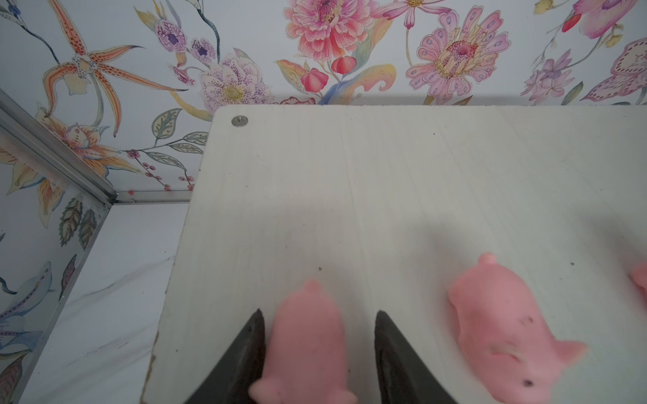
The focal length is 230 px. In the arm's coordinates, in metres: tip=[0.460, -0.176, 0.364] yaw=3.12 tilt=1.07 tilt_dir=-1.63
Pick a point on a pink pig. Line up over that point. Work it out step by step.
Pink pig: at (517, 358)
Going straight down, the gripper lands at: (317, 329)
Error right in the picture ≈ 0.068 m
Error up in the picture ≈ -0.012 m
Picture right, in the arm's axes = (cos(yaw), sin(yaw)) = (cos(3.12), sin(3.12)) = (-1.000, 0.022)
Picture up, in the arm's axes = (-sin(yaw), cos(yaw)) = (-0.022, -1.000)
Move = error right * picture right + error up * picture up = 0.068 * (-1.000, 0.022) + (-0.012) * (-0.022, -1.000) = (-0.068, 0.013) m
Goal = tip + move = (0.460, -0.176) + (-0.068, 0.013) = (0.392, -0.163) m
Distance to move = sqrt((-0.068)^2 + 0.013^2) = 0.069 m
Lined up before moving (within 0.02 m)? 0.069 >= 0.02, so no
